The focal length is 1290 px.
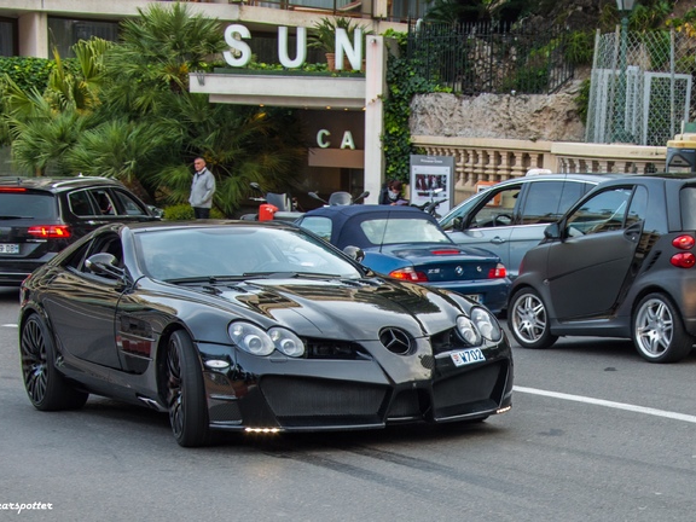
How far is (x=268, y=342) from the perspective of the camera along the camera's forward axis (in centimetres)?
718

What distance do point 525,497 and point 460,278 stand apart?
310 inches

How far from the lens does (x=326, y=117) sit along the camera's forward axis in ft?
116

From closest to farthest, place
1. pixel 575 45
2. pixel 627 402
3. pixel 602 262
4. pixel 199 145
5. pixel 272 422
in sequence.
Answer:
1. pixel 272 422
2. pixel 627 402
3. pixel 602 262
4. pixel 575 45
5. pixel 199 145

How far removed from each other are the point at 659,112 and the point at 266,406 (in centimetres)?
1665

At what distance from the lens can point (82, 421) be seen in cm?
880

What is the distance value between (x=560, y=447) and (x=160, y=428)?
2.60 metres

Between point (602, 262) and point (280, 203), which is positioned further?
point (280, 203)

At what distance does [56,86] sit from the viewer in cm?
3516

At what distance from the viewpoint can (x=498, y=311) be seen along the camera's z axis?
1457 centimetres

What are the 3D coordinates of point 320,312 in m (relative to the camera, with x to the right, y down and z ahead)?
(-0.16, 0.30, 7.47)

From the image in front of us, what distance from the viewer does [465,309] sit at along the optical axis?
806 centimetres

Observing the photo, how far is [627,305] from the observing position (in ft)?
37.8

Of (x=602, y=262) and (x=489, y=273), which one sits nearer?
(x=602, y=262)

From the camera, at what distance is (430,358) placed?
24.2 ft

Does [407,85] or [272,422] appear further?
[407,85]

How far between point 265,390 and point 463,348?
1.26m

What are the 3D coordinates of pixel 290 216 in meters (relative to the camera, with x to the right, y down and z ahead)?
(-1.06, -0.82, 23.80)

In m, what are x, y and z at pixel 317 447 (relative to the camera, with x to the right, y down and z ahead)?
(-0.18, 1.09, 7.53)

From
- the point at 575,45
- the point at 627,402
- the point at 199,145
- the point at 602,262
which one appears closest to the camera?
the point at 627,402

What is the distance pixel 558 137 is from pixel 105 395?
1779 cm

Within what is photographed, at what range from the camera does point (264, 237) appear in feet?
29.4

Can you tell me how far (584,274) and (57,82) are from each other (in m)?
25.6
